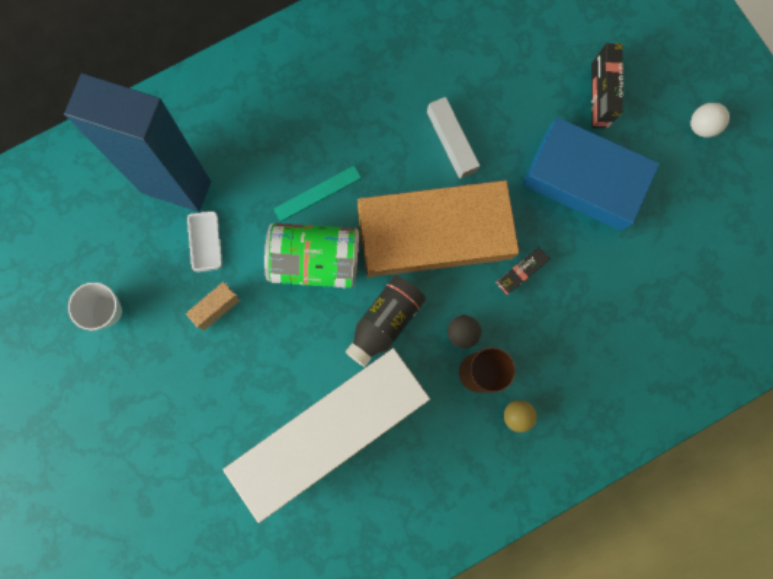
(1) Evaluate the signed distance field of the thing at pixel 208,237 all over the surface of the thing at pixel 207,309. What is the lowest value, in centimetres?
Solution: 3
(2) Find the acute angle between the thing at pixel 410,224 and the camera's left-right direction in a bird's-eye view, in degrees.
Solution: 8
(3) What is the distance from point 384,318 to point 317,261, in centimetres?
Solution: 10
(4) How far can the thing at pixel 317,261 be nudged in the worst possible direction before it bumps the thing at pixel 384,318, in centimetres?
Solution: 3
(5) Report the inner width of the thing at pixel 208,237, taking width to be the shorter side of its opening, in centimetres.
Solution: 3
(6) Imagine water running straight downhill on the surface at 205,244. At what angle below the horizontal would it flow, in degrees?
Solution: 0
